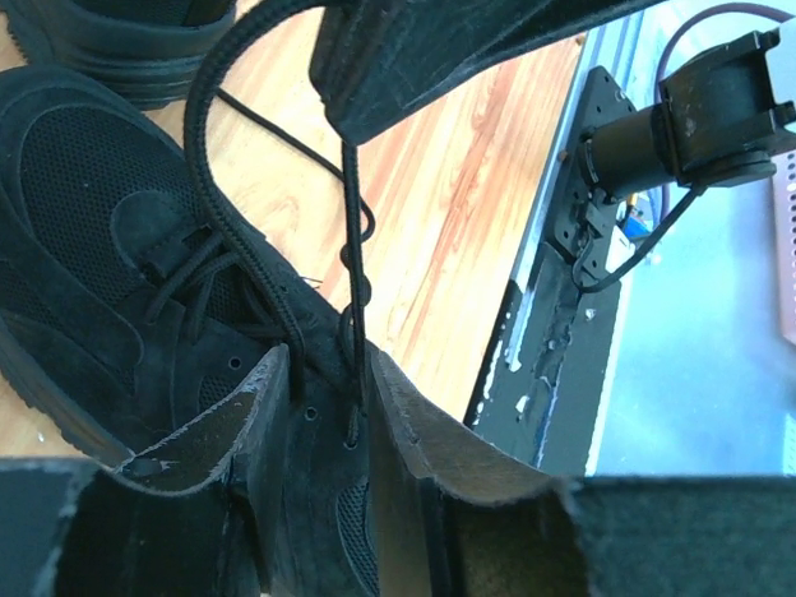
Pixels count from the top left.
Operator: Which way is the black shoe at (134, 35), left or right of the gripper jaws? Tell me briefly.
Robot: It's left for the black shoe at (134, 35).
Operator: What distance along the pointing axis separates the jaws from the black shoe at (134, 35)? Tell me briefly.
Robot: The black shoe at (134, 35): 12.4 centimetres.
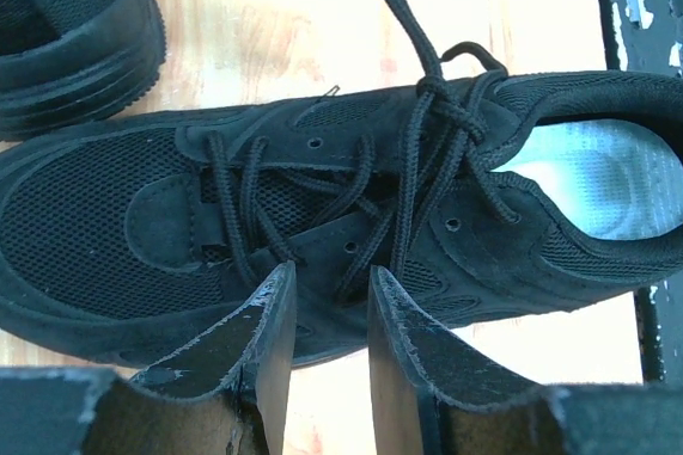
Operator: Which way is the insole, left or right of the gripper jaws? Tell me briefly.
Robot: It's right for the insole.
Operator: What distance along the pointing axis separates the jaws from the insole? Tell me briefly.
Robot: The insole: 6.3 centimetres.
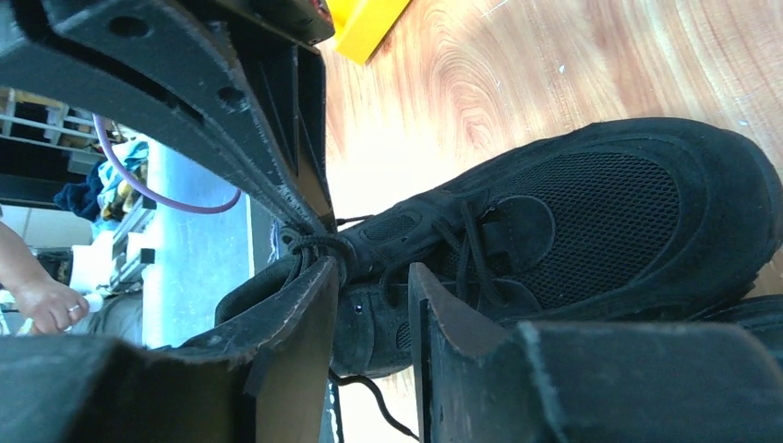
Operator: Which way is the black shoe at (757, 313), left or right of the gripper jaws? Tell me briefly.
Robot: It's right for the black shoe at (757, 313).
